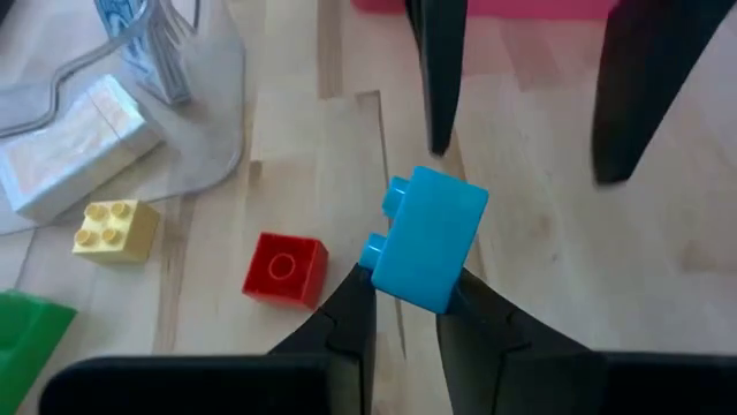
Width-wise, the blue brick located at <428, 238> comes in at 1.8 centimetres.
Physically, the blue brick located at <428, 238> is about 2.9 centimetres in length.
The blue brick located at <428, 238> sits 8.1 centimetres from the camera.
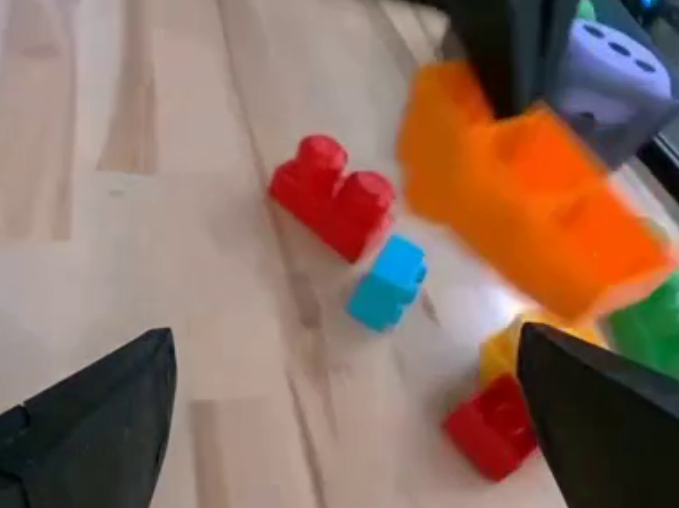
The blue brick located at <389, 282> sits 26.1 centimetres from the camera.
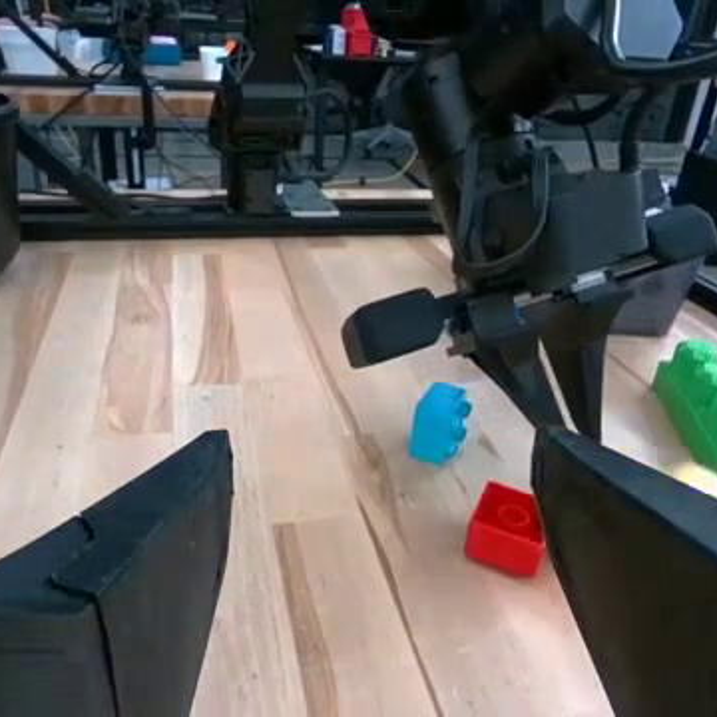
The blue brick located at <443, 423> sits 33.8 centimetres from the camera.
